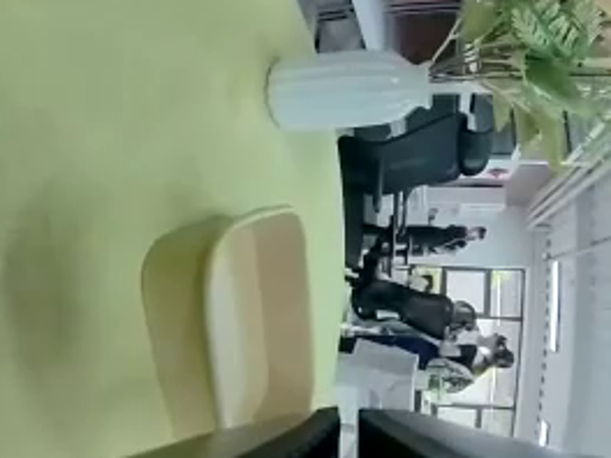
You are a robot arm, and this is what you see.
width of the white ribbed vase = 6.0 cm.
